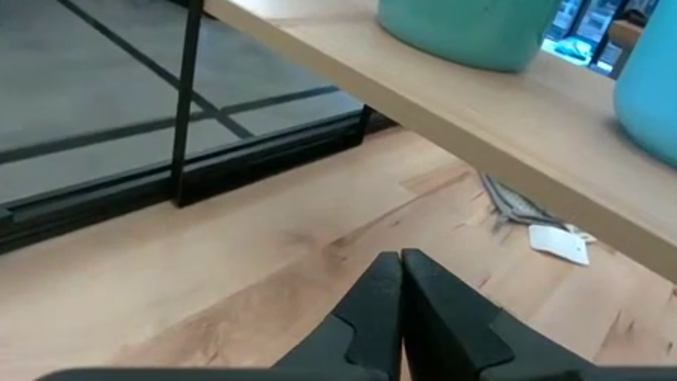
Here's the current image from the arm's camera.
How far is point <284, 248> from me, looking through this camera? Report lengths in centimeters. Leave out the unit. 33.0
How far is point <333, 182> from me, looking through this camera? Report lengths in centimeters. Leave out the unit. 41.2
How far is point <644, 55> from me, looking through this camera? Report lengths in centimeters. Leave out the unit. 21.1
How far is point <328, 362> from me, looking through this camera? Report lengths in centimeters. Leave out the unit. 6.0
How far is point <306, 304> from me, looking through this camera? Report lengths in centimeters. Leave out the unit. 29.3
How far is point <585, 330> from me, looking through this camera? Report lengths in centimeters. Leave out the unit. 33.0
